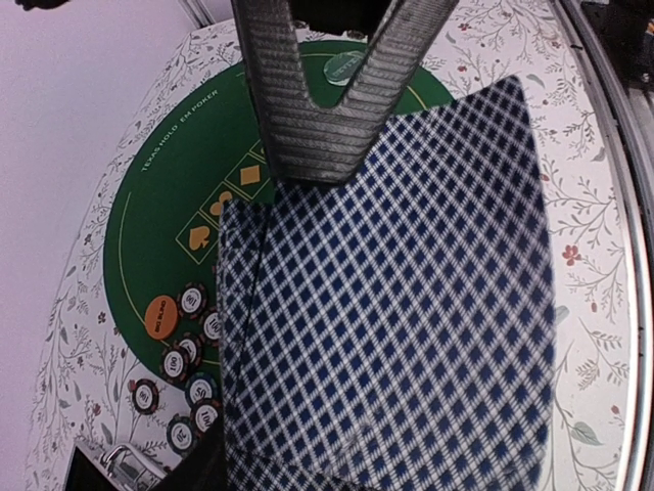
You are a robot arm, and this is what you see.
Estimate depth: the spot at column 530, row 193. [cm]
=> 6.0 cm.
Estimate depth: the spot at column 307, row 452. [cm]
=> 6.3 cm.
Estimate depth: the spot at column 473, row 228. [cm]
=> 6.5 cm.
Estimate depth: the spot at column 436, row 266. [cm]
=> 6.8 cm.
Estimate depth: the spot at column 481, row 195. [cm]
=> 6.5 cm.
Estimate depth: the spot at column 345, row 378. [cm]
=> 6.7 cm.
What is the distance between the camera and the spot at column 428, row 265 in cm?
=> I'd say 6.9 cm.
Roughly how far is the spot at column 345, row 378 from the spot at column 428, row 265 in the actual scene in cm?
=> approx 2.9 cm
